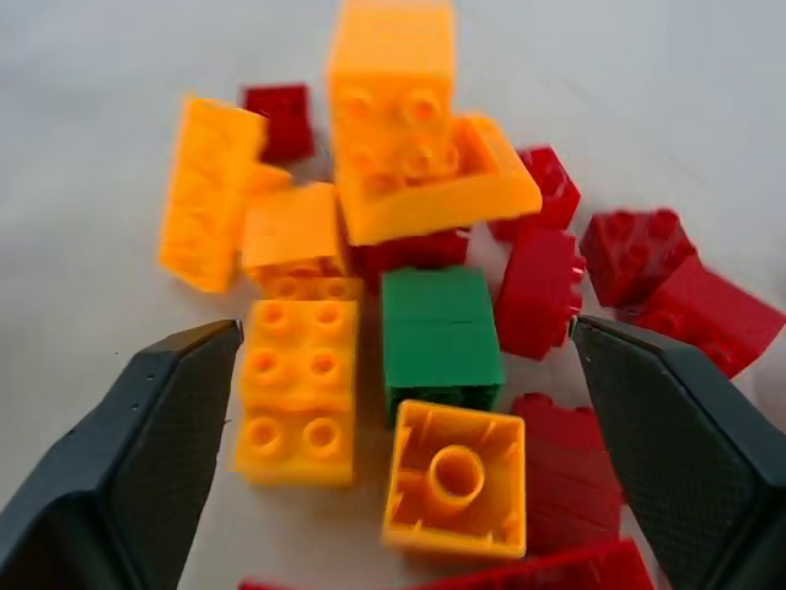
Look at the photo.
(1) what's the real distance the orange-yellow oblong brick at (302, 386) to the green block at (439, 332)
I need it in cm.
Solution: Approx. 3.8cm
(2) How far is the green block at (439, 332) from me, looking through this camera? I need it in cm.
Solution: Approx. 12.8cm
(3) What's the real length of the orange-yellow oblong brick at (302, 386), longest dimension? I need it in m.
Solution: Approx. 0.047m
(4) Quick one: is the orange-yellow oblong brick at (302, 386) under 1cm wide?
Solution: No
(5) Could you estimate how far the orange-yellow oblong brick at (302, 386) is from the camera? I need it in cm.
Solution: Approx. 12.0cm
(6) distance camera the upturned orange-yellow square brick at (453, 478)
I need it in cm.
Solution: Approx. 10.6cm
